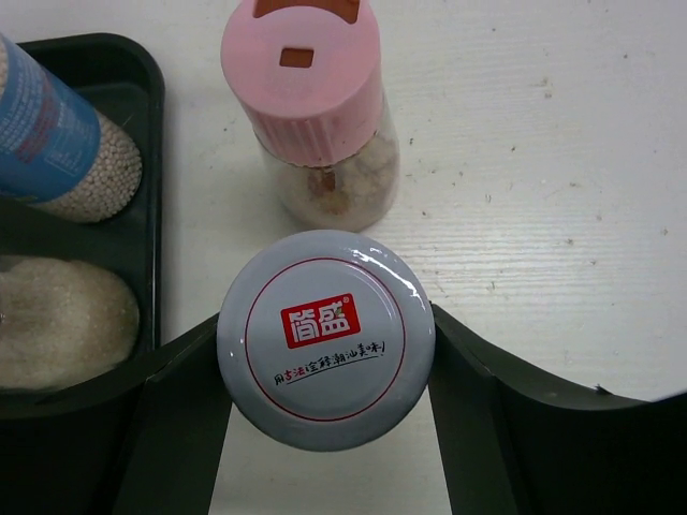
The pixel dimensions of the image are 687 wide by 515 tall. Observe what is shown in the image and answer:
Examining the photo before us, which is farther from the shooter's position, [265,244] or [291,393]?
[265,244]

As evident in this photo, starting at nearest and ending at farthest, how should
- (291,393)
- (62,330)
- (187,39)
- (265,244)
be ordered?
(291,393) → (62,330) → (265,244) → (187,39)

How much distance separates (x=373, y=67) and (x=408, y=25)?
0.15 meters

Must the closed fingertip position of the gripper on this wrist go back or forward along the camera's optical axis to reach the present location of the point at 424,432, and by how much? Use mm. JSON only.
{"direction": "forward", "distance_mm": 50}

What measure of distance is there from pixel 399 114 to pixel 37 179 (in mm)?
174

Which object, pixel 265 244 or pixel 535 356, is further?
pixel 265 244

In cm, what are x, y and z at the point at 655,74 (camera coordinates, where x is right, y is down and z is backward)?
(16.2, -9.8, -21.9)

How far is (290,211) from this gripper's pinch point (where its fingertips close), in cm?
8.8

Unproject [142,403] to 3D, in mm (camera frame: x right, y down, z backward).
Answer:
(-37, 26, -77)

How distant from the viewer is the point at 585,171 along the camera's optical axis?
21.3 centimetres

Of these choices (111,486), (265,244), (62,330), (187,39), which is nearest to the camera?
(111,486)

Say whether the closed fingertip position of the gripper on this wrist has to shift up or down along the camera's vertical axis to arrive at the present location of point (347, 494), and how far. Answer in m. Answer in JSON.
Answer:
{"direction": "down", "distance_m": 0.090}

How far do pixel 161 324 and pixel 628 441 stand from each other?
215 mm

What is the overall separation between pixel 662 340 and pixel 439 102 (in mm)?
160

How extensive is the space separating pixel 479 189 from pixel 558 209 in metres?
0.04

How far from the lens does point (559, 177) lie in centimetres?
21.4

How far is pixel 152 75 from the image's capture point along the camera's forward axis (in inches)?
8.64

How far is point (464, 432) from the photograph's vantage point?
0.10m

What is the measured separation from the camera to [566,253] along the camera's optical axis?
0.21 m

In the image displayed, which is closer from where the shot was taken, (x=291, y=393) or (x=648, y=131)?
(x=291, y=393)

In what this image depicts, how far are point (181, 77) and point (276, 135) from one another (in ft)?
0.50

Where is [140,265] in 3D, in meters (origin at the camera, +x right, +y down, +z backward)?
(-0.110, 0.002, -0.226)

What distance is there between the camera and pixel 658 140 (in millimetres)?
213

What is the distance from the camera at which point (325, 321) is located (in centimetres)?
11.0

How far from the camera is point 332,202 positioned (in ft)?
0.59

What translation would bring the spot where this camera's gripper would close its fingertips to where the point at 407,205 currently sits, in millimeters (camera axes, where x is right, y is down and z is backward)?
(37, -48, -69)

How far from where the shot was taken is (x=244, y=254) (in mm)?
221
